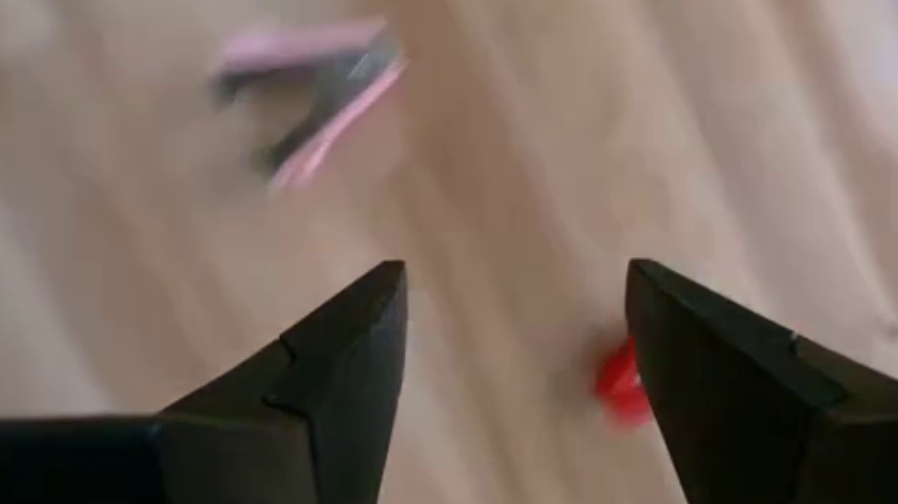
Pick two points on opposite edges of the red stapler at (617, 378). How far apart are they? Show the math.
Real span ~ 2.7 cm
Endpoints: (611, 351), (629, 427)
Span in the image = sqrt((629 - 611)**2 + (427 - 351)**2) = 78 px
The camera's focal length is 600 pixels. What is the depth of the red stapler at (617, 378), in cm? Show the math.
Distance from the camera = focal length * real span / span in the image = 600 * 2.7 / 78 = 20.8 cm
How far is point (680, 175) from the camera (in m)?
0.213
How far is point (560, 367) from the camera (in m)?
0.214
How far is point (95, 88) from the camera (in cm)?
19.4
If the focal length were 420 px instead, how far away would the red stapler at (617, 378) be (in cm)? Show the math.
Distance from the camera = focal length * real span / span in the image = 420 * 2.7 / 78 = 14.5 cm
